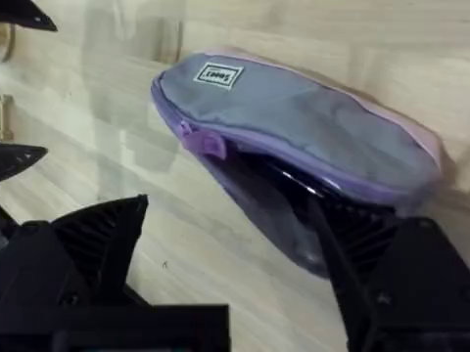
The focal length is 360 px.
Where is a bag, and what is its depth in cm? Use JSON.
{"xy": [271, 126], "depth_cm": 21.1}
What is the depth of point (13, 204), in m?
0.702
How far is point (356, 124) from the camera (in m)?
0.226
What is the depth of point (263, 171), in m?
0.226
